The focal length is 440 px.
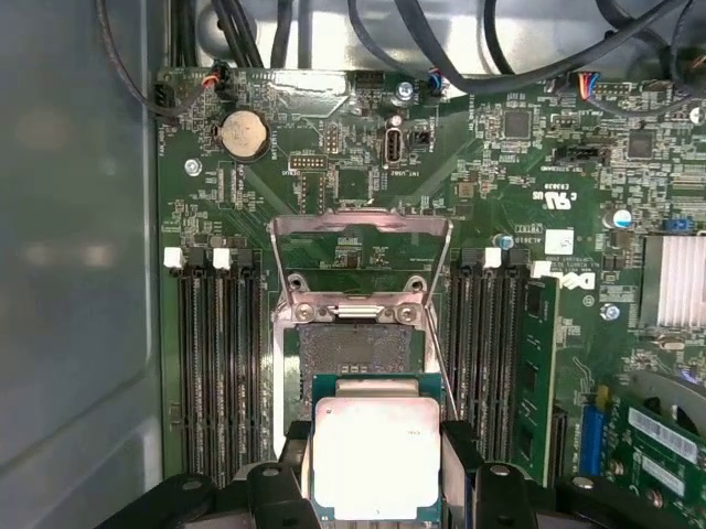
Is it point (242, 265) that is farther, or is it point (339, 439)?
point (242, 265)

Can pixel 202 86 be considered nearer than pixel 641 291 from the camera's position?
Yes

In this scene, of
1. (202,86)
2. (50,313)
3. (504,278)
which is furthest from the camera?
(504,278)

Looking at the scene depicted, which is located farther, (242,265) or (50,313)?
(242,265)

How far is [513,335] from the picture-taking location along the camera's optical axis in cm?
20.3

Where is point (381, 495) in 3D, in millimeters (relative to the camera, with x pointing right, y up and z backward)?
(10, -77, -148)

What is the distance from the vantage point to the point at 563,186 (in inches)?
7.95

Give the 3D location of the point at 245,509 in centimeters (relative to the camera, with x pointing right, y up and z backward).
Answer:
(-2.4, -5.5, -10.0)

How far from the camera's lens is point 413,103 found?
0.197m

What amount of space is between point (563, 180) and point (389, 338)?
109mm

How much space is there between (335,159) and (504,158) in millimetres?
78

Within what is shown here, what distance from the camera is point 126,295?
6.97 inches

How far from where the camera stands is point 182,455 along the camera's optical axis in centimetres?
20.8

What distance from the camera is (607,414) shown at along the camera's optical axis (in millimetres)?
197

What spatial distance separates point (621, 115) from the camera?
0.609 feet

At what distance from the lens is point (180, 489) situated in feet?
0.339

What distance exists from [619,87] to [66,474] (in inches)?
10.59

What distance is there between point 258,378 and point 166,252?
0.071m

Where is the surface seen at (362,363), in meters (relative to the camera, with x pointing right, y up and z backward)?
(0.005, -0.043, -0.204)

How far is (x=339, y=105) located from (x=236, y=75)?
48mm

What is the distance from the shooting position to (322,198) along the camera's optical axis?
20.0cm

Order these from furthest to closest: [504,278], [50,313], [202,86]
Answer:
1. [504,278]
2. [202,86]
3. [50,313]

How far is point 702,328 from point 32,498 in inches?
10.81
